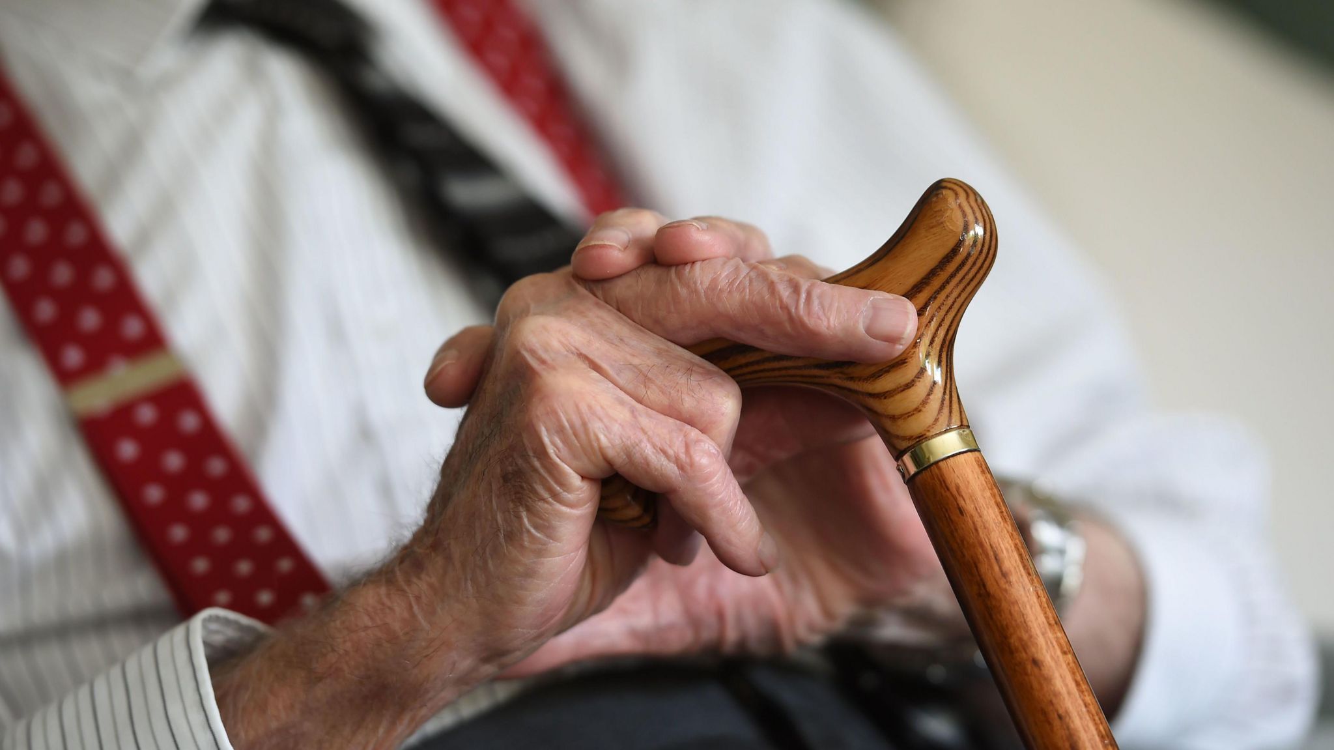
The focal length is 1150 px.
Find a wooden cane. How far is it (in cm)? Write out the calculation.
Location: (939, 461)
Opposite edges: (859, 264), (1064, 749)
Size in the image = √((1064 − 859)² + (749 − 264)²) = 527 px
Actual size ≈ 13.0 cm
Depth = focal length × actual size ÷ size in the image = 1150 × 13.0 ÷ 527 = 28.4 cm
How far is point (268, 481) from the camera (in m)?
0.416
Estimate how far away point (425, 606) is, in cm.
30.0
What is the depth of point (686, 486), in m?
0.291
